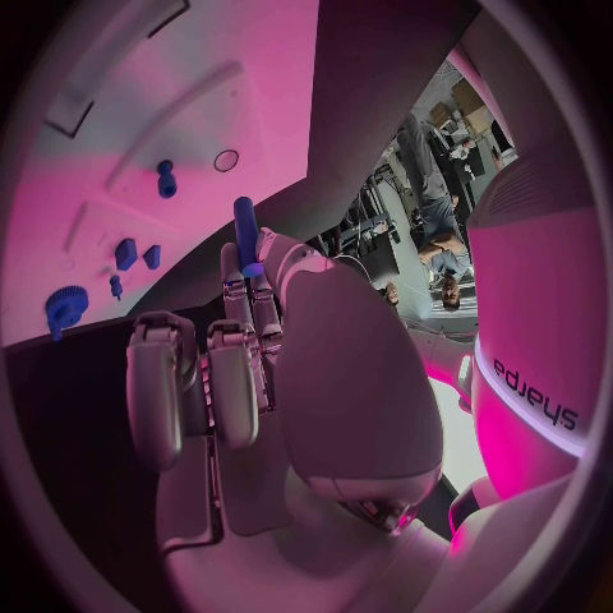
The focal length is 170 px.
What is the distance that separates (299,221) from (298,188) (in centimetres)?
14.2

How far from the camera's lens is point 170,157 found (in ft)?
0.265

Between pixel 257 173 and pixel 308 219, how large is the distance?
0.258 metres

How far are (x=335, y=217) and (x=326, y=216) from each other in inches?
2.62

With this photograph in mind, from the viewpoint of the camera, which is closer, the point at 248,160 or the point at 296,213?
the point at 248,160

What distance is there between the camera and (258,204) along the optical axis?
23.0cm

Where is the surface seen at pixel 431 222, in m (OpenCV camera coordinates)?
(1.047, -0.545, 1.104)

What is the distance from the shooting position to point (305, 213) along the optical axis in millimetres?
364

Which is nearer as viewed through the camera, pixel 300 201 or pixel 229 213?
pixel 229 213

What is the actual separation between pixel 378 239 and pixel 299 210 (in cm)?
120.3

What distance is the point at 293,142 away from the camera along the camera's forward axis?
14.6 centimetres

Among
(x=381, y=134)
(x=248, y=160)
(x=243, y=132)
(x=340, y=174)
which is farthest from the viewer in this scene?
(x=340, y=174)

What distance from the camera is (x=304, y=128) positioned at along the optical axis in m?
0.133

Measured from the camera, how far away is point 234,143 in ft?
0.353

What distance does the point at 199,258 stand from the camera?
268 millimetres

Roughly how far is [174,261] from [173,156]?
0.167m

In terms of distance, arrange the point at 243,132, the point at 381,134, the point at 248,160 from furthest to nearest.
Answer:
the point at 381,134
the point at 248,160
the point at 243,132

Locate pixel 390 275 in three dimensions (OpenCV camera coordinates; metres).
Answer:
(0.733, -0.208, 1.316)

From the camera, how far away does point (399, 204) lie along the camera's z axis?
2.469 m

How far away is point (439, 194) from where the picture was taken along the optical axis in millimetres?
941

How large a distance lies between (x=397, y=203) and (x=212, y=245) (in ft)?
10.270

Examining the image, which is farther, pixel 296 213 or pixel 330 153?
pixel 296 213

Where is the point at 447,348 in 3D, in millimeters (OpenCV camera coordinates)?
(364, 84, 334)
